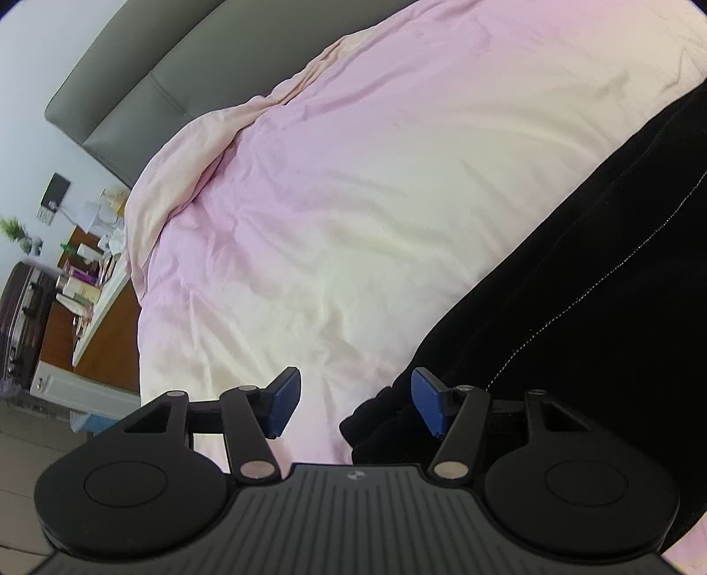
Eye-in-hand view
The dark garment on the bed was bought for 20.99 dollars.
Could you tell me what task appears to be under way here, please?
Handling or folding dark clothing

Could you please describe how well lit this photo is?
Brightly lit

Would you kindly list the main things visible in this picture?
Bed with sheet, headboard, dark garment, cluttered shelf, gripper

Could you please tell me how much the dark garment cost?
20.99 dollars

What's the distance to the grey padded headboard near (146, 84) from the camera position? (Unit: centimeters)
60.8

